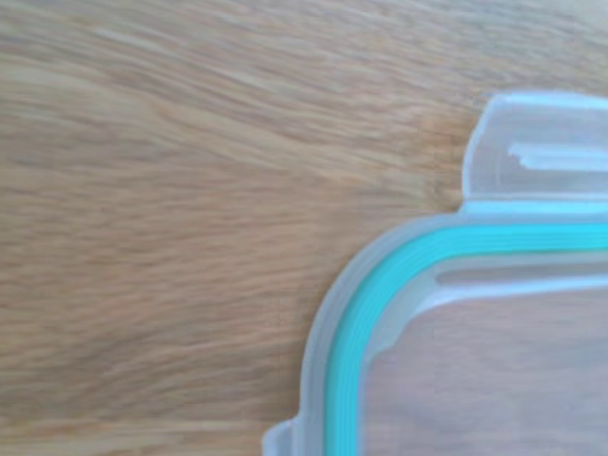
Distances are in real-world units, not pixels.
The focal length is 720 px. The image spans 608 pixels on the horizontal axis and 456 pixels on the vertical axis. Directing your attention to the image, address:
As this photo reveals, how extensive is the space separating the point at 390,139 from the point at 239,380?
60 millimetres

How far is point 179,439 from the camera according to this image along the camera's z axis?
0.136m

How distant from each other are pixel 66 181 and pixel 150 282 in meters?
0.023

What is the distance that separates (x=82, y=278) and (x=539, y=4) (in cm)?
12.3

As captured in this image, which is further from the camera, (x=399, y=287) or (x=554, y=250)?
(x=554, y=250)

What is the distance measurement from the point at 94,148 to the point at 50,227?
16mm

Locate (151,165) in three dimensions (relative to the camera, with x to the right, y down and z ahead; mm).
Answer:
(-28, -11, 132)

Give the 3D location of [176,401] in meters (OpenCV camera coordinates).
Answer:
(-0.024, 0.033, 0.135)

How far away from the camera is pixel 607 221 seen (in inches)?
7.29

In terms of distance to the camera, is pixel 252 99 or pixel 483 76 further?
pixel 483 76

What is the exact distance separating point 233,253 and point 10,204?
4.1 centimetres

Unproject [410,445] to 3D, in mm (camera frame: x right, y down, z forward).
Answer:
(24, 48, 162)

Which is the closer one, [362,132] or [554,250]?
[362,132]

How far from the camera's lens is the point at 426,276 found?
0.530ft

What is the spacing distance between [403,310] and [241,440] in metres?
0.045

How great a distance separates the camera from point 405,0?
0.157 m

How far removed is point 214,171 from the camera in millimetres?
137

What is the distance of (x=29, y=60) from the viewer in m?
0.121

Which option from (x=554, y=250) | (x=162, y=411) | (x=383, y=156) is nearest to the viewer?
(x=162, y=411)

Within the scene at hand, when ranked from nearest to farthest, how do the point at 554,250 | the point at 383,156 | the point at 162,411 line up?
the point at 162,411
the point at 383,156
the point at 554,250

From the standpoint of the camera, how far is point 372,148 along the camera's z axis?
0.506ft

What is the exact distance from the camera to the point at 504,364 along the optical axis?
0.174m

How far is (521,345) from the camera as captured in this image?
0.176 meters
